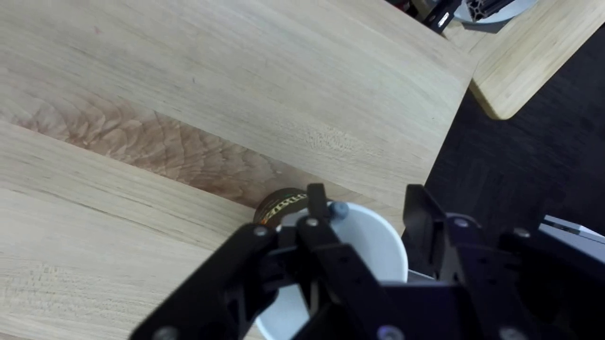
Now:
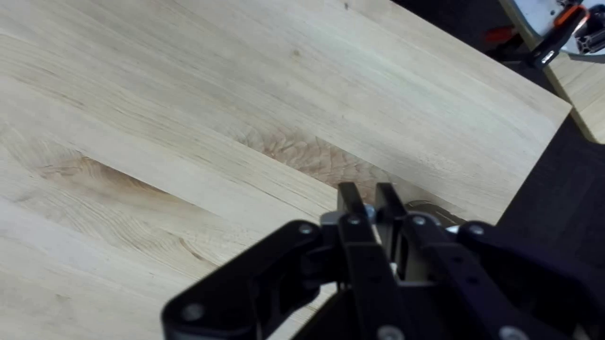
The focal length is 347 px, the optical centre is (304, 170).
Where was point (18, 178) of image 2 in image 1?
out of view
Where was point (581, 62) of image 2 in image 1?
[474, 32]
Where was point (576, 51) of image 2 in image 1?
[469, 18]
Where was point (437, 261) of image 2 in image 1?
on the gripper
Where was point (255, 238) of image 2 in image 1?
[73, 278]
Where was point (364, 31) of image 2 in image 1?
out of view
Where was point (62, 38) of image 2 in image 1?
out of view
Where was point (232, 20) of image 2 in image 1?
out of view
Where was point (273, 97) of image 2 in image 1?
[75, 51]
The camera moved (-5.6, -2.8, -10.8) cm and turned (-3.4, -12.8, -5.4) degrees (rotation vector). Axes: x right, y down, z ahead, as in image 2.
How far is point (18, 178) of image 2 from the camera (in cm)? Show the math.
In image 1: out of view, so can't triangulate
Depth ~ 36.8 cm
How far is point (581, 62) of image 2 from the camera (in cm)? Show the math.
In image 1: (474, 32)
Lens distortion: small
Corrected for the turn = (474, 32) rotated by (3.4, 12.8, 5.4) degrees = (608, 7)
Shift in y = 7 - 62 = -55 px
Pixels from centre = 7 - 170 = -163 px
Depth = (focal length * move down - pixels from centre * move ahead) / shift = (347 * (-2.8) - (-163) * (-10.8)) / (-55) = (-971.6 - 1760.4) / (-55) = -2732 / (-55) = 49.7 cm
